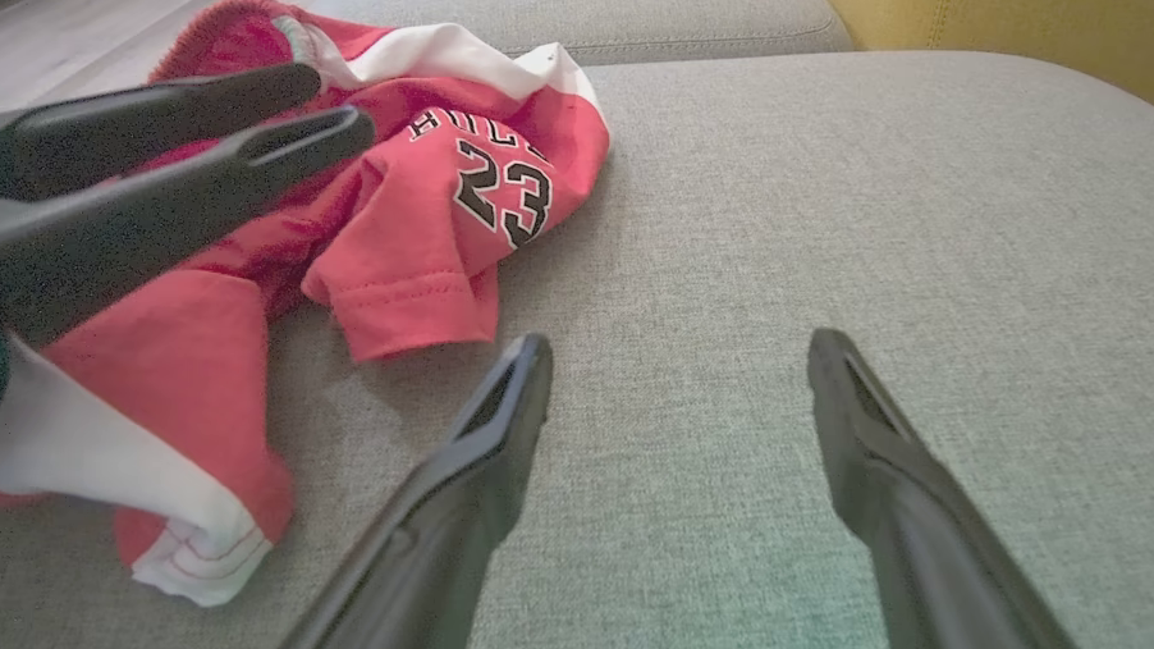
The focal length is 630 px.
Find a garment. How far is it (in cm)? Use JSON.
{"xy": [126, 425], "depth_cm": 12.9}
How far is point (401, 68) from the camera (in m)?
0.21
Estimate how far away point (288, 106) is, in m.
0.18
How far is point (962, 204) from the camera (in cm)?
25.5
